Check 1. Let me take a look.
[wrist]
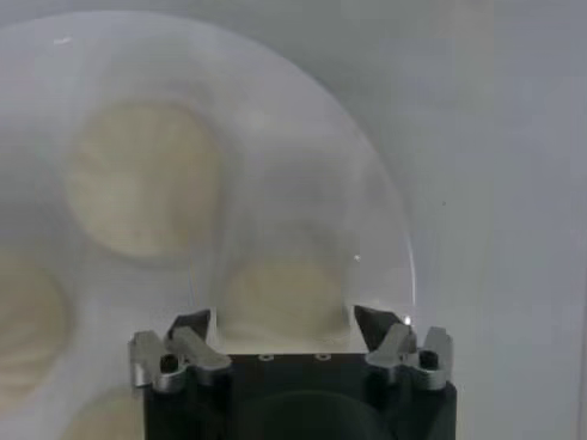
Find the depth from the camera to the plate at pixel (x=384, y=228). 0.243m
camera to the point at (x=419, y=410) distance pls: 0.143m
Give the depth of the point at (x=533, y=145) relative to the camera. 0.314m
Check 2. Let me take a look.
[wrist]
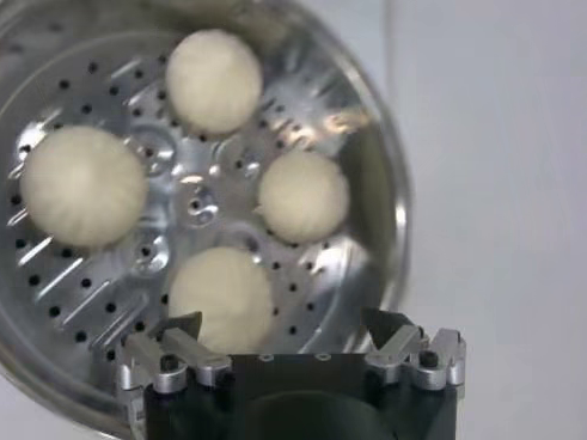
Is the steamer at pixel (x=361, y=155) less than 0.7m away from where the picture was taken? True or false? true
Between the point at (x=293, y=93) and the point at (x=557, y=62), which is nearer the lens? the point at (x=293, y=93)
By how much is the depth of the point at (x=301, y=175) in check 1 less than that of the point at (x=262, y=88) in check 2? 0.093m
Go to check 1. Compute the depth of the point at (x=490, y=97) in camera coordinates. 0.299m
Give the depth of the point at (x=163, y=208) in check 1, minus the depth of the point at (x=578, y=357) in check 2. -0.155m
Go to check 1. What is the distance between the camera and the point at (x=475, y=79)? 0.295m
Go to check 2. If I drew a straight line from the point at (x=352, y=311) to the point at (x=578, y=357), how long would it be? 0.233m
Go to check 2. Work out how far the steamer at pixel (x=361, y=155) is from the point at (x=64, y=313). 0.245m
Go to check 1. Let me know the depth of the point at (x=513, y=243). 0.309m
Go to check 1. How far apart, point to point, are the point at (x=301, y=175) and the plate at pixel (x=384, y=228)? 0.060m
